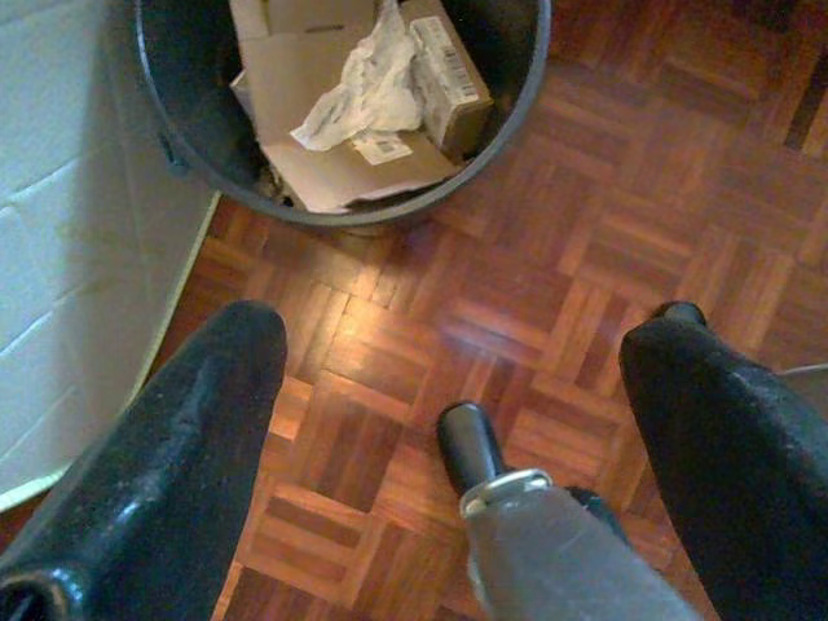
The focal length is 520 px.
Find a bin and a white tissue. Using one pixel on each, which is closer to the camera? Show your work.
Bin: at (208, 110), depth ≈ 44.4 cm
White tissue: at (371, 97), depth ≈ 50.4 cm
Compare the depths: 44.4 < 50.4
Closer to the camera: bin
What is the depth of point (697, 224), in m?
0.65
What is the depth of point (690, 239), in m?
0.65
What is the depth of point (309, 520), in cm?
64.1
